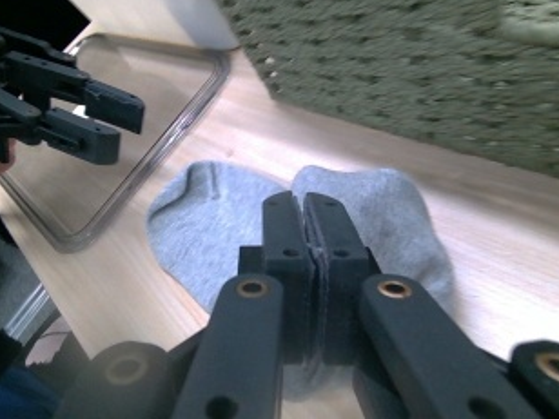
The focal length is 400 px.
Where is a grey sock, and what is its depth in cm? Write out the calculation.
Pixel: (204, 214)
Endpoints: (169, 273), (246, 170)
Span in the image = √((246 - 169)² + (273 - 170)²) = 129 px
True span ≈ 7.4 cm
Distance = focal length · true span / span in the image = 400 · 7.4 / 129 = 22.9 cm
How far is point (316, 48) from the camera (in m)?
0.195
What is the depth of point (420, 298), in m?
0.068
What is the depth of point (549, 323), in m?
0.139
